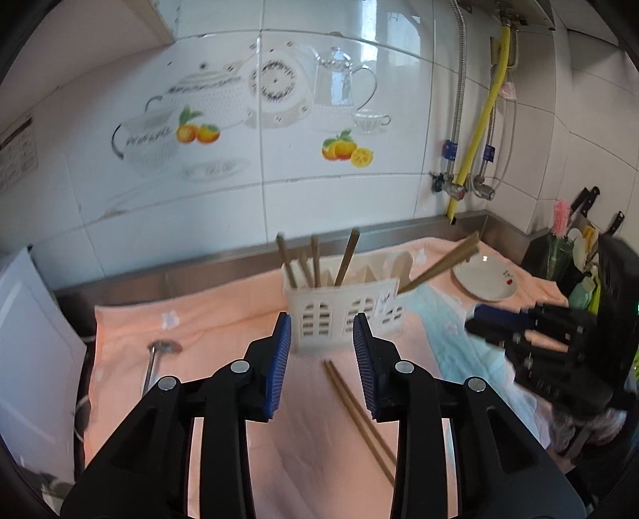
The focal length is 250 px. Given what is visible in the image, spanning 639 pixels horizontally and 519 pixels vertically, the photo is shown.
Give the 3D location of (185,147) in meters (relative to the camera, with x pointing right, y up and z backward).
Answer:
(-0.195, 0.157, -0.287)

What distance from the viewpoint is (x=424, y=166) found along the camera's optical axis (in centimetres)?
46.5

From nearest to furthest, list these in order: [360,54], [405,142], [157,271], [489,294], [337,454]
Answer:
[337,454] < [360,54] < [157,271] < [405,142] < [489,294]

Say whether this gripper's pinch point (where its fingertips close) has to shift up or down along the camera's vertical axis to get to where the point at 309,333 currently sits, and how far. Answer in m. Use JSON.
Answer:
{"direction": "down", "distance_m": 0.073}

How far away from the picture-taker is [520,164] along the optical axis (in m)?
0.467

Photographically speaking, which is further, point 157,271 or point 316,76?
point 157,271

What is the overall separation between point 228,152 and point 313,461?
0.433m

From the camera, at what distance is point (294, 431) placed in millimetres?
261

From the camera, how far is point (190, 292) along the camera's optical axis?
0.385 meters

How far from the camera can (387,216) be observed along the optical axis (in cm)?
50.0

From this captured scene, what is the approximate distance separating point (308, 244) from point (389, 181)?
20.1 cm

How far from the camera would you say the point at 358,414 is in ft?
0.931

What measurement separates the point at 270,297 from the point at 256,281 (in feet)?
0.126

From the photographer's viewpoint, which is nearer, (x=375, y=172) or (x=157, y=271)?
(x=157, y=271)

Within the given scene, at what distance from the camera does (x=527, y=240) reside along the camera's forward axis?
0.494m

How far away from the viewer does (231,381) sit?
0.070 meters

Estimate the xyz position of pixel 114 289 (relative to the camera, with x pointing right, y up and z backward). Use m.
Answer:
(-0.373, -0.056, -0.322)

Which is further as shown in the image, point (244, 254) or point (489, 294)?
point (489, 294)

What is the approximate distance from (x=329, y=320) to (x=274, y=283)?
13.9 centimetres

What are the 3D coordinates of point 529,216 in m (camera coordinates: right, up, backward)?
(0.573, 0.116, -0.492)

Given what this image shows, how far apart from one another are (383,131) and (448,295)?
0.366 m

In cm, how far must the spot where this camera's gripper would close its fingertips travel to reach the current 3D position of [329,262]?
22.1

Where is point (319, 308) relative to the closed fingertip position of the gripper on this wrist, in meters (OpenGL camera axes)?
(-0.003, -0.029, -0.180)

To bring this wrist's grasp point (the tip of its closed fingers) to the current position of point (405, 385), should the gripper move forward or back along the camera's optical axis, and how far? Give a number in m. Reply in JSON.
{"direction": "back", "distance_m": 0.060}

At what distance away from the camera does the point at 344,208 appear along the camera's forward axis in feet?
1.475

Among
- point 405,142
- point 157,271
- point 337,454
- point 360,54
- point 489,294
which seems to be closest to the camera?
point 337,454

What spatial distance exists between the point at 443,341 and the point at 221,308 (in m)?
0.397
